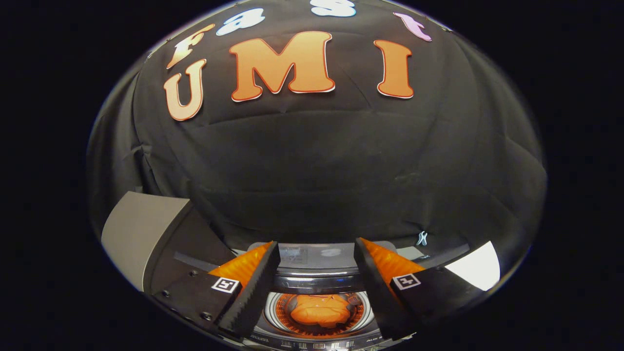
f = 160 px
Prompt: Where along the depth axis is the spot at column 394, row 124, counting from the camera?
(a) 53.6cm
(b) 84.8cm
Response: a

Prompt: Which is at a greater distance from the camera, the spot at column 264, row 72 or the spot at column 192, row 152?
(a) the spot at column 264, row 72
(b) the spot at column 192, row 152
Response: b

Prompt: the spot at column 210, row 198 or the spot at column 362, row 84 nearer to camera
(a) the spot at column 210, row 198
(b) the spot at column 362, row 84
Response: b

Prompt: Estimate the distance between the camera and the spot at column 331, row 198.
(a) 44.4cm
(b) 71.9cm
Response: b

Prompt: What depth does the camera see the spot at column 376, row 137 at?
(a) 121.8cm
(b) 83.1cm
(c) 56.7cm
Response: c

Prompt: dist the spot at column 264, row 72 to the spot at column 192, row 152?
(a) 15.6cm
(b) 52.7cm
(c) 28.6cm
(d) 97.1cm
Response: b

